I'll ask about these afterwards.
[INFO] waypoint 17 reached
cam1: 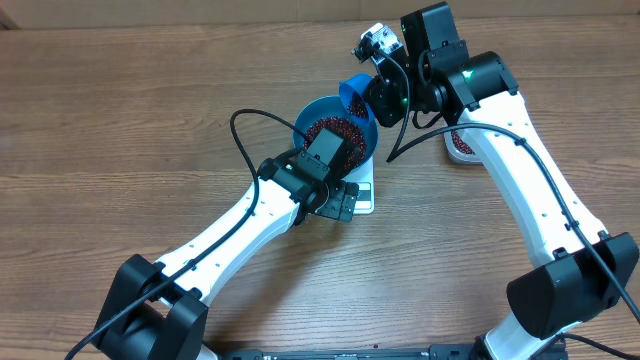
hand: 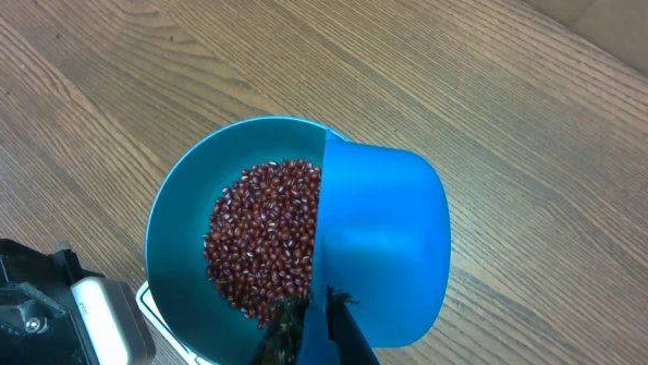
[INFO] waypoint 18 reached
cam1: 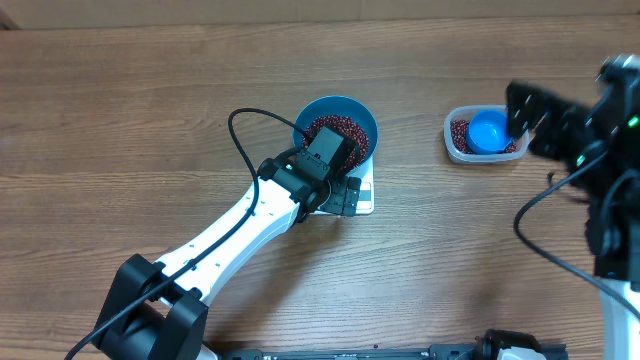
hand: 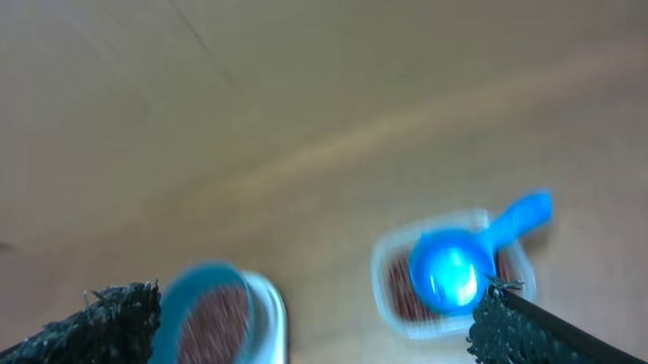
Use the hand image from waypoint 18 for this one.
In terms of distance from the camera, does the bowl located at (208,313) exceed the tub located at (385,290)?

yep

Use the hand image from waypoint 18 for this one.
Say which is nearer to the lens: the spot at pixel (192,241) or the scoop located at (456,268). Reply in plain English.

The scoop located at (456,268) is closest.

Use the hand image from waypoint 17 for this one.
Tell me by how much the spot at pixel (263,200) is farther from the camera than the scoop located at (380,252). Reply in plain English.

Approximately 17.5 cm.

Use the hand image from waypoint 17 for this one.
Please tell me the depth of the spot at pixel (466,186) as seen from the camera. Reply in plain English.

About 33.1 cm.

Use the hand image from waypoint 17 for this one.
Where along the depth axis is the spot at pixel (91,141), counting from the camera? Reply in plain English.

36.6 cm from the camera.

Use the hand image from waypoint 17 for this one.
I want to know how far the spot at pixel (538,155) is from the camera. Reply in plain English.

The camera is 33.3 cm from the spot at pixel (538,155).

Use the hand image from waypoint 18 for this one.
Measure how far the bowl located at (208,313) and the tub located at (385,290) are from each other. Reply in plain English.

Around 25.9 cm, point to point.

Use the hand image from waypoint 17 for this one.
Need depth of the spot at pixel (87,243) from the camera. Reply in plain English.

34.2 cm or so.

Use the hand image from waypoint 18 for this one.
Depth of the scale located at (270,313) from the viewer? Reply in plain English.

Somewhere near 44.6 cm.

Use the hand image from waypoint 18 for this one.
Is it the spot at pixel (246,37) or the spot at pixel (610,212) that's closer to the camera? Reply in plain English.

That would be the spot at pixel (610,212).

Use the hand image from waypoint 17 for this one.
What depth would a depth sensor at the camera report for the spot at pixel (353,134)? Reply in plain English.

Close to 34.9 cm.

